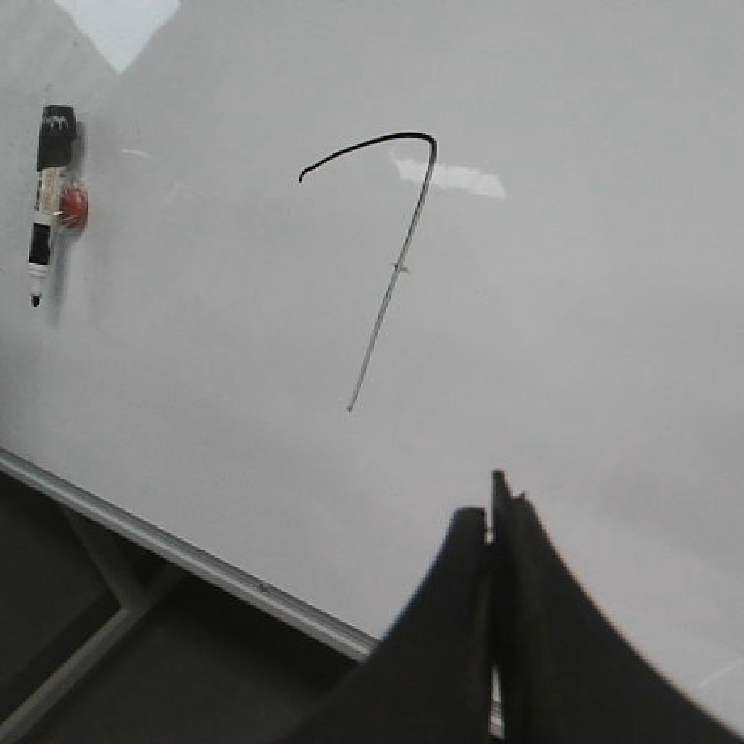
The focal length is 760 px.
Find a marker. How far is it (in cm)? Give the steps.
Location: (56, 140)
Opposite edges: (41, 296), (60, 106)
Span in pixels = √((60 − 41)² + (296 − 106)²) = 191 px
Real span ≈ 13.5 cm
Depth = focal length × real span / span in pixels = 760 × 13.5 / 191 = 53.7 cm
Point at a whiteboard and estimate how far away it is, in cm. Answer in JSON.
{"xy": [727, 399], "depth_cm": 34.7}
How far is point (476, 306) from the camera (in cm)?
41.4
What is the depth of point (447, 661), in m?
0.074
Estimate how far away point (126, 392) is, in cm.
53.9
